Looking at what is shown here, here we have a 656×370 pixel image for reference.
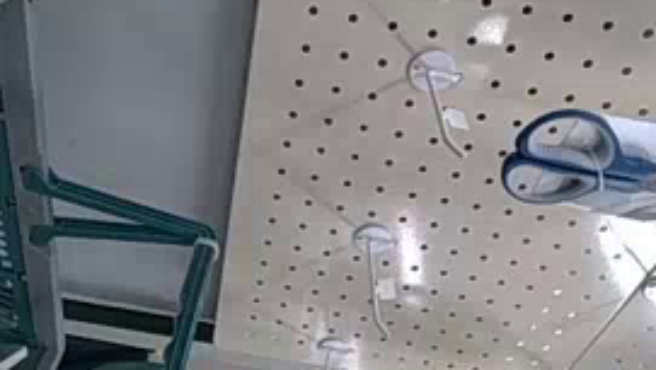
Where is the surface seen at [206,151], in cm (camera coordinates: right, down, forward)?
(-11.2, -3.2, 47.6)

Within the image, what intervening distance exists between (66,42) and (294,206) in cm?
24.1

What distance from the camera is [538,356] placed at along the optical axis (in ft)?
1.985

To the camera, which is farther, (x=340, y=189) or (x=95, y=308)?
(x=95, y=308)

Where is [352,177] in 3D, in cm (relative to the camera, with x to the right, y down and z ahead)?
(1.9, -0.7, 45.6)

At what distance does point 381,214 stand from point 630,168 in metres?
0.202

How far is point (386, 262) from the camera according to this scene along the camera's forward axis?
0.519 metres

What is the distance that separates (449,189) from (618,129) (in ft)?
0.517

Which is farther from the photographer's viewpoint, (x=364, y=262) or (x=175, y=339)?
(x=364, y=262)

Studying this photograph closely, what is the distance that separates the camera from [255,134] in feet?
1.415

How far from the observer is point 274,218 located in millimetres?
492

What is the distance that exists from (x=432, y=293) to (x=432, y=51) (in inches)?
10.40

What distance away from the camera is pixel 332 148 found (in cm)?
43.9

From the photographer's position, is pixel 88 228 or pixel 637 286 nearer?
pixel 88 228

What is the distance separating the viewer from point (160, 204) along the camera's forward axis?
0.518 m

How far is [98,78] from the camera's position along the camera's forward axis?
433mm

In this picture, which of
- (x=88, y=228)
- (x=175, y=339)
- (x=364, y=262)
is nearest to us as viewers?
(x=175, y=339)

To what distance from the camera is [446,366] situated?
24.45 inches

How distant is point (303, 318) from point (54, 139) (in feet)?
1.030

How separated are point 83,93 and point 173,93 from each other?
0.082 metres

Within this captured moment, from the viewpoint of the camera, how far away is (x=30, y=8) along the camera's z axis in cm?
25.0

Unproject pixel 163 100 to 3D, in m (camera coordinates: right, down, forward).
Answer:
(-0.144, -0.074, 0.445)

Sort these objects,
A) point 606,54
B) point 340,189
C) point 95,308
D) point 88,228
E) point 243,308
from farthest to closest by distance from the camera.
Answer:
point 95,308, point 243,308, point 340,189, point 606,54, point 88,228
